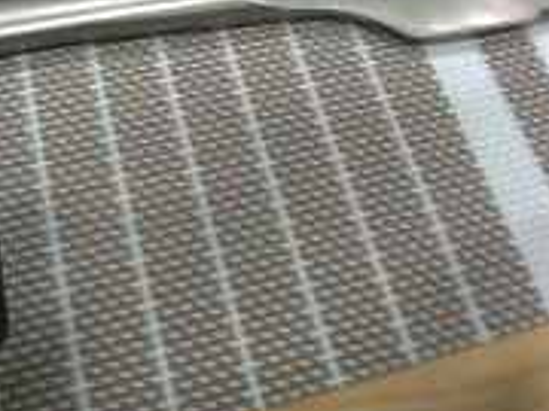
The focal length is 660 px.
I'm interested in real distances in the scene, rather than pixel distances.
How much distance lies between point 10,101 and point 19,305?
0.04m

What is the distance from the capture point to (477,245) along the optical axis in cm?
11.7

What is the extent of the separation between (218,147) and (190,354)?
38 mm

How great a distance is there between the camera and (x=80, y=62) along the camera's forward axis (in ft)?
0.41

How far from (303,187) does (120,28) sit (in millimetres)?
47

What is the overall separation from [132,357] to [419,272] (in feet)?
0.16

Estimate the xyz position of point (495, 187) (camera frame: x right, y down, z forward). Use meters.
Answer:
(0.040, -0.003, 0.122)

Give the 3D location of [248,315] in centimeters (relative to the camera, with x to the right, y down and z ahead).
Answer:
(-0.4, 1.8, 10.9)

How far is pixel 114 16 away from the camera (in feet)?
0.41

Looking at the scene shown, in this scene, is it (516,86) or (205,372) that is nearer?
(205,372)

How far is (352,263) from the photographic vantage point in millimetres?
114

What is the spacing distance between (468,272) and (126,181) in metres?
0.06

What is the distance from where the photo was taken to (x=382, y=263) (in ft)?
0.38

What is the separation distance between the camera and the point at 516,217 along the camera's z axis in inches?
4.71

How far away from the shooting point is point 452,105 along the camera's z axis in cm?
12.8

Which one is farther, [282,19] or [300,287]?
[282,19]

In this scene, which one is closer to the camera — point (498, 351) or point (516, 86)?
point (498, 351)

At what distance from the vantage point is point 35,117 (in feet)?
0.39

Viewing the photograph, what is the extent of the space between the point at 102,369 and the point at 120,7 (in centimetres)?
6.7

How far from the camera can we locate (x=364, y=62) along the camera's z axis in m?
0.13

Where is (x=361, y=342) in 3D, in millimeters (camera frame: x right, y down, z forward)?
(14, 22, 108)
